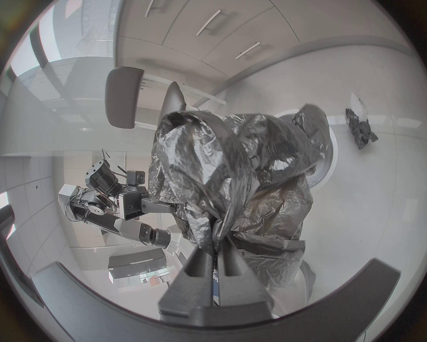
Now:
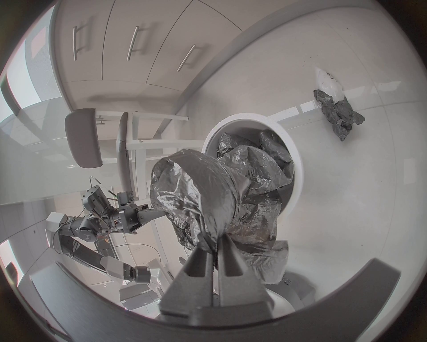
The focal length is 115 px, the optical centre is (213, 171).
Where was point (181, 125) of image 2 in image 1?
[216, 107]
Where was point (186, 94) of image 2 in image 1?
[230, 80]
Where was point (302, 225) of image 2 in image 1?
[316, 213]
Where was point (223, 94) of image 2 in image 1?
[268, 90]
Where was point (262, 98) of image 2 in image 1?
[304, 102]
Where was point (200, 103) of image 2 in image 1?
[243, 92]
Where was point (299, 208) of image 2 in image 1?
[316, 198]
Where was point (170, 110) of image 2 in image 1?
[210, 91]
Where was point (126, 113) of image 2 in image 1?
[174, 82]
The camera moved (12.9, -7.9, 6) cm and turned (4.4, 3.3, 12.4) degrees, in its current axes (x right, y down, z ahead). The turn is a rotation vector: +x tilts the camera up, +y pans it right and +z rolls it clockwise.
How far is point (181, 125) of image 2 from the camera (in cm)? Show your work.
Match in image 1: (216, 107)
Lens distortion: too large to triangulate
Estimated depth ≈ 87.0 cm
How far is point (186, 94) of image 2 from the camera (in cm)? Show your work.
Match in image 1: (230, 80)
Lens distortion: too large to triangulate
Estimated depth ≈ 67.6 cm
